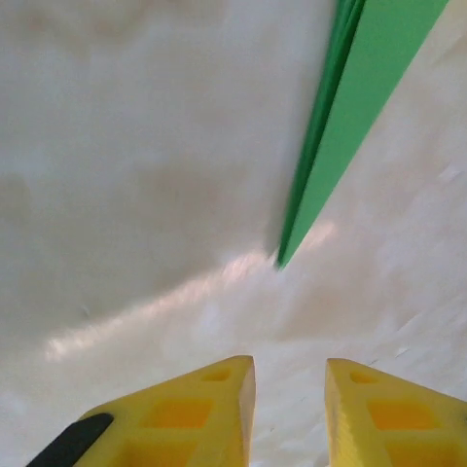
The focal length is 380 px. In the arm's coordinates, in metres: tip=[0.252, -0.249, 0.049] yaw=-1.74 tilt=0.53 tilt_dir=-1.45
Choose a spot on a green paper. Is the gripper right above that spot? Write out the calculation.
Green paper: pixel (378, 34)
Where the gripper would land: (232, 309)
Error right in the image ≈ 0.051 m
Error up in the image ≈ 0.086 m
Image right, in the arm's axes = (cos(yaw), sin(yaw)) = (cos(-1.74), sin(-1.74)) = (-0.168, -0.986)
Image up, in the arm's axes = (-sin(yaw), cos(yaw)) = (0.986, -0.168)
Move = error right × image right + error up × image up = 0.051 × (-0.168, -0.986) + 0.086 × (0.986, -0.168) = (0.076, -0.065) m
New position = tip + move = (0.252, -0.249) + (0.076, -0.065) = (0.328, -0.314) m
Distance to move = √(0.076² + (-0.065)²) = 0.100 m
Lined up (within 0.02 m)? 0.100 ≥ 0.02, so no
